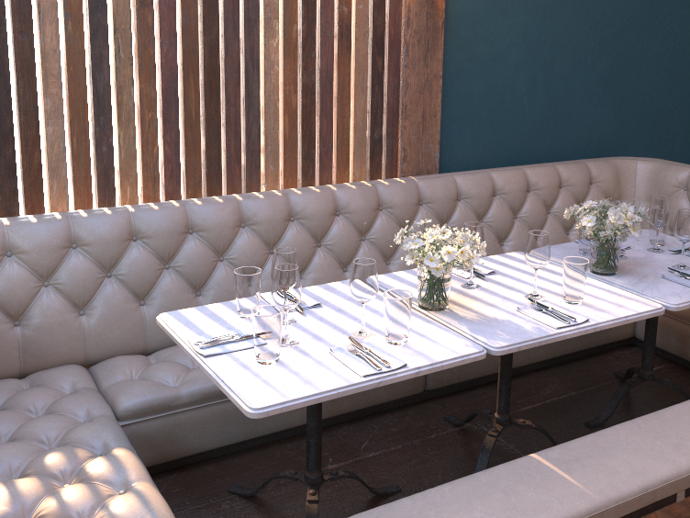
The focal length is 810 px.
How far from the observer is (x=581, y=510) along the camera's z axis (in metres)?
2.21

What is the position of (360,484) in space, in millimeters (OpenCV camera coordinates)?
(57, 813, 3035)

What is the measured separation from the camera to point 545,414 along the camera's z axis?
354cm

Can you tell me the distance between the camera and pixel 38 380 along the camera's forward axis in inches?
123

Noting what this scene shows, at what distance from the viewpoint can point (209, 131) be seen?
3.64 meters

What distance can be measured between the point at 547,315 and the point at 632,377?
1.37m

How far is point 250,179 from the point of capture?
380cm

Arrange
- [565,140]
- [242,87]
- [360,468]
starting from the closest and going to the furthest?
[360,468] < [242,87] < [565,140]

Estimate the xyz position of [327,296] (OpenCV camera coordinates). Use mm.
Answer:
(-64, 132, 2957)

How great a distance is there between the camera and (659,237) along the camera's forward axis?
361 cm

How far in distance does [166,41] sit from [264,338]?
167 centimetres

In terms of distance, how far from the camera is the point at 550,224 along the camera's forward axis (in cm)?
445

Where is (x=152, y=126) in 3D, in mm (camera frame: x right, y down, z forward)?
(-832, -574, 3511)

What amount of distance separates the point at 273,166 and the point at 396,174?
0.70 m

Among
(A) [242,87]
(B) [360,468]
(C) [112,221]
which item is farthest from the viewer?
(A) [242,87]

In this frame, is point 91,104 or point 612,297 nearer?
point 612,297

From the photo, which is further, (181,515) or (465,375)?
(465,375)

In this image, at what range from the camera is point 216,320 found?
273 cm

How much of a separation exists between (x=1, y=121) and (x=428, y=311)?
184 centimetres

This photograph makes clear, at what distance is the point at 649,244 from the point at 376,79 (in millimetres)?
1520

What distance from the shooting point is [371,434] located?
11.1 ft

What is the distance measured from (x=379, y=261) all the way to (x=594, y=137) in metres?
1.85

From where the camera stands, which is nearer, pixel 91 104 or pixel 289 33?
pixel 91 104
